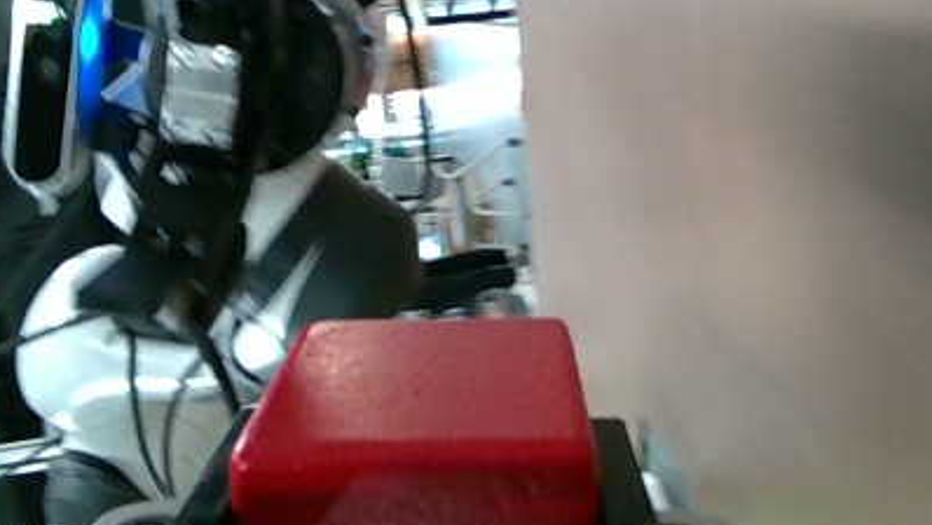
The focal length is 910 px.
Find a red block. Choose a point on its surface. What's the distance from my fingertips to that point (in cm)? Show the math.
Where the fingertips would meet: at (440, 463), depth ≈ 16.4 cm
Red block: at (413, 486), depth ≈ 12.3 cm
Ahead = object depth - fingertip depth = 12.3 - 16.4 = -4.1 cm
Right of the fingertips ≈ -0.1 cm
Down from the fingertips ≈ -1.2 cm
Distance = √(ahead² + right² + down²) = √((-4.1)² + (-0.1)² + (-1.2)²) = 4.3 cm
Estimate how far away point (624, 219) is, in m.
1.031
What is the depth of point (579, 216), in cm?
123.3
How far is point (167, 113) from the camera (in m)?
0.338
